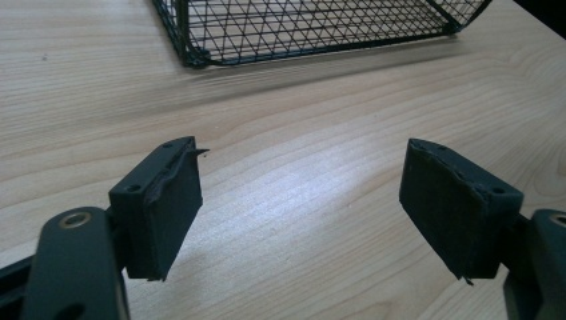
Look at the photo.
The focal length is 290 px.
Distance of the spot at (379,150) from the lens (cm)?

The spot at (379,150) sits about 20.5 cm away.

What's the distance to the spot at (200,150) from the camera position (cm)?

Depth: 15.5 cm.

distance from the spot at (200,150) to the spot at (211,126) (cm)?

About 2.8 cm.

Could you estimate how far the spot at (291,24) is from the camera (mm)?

I'd say 258 mm.

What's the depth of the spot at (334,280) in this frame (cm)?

14.7 cm, roughly.

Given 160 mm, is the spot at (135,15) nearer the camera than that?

No.

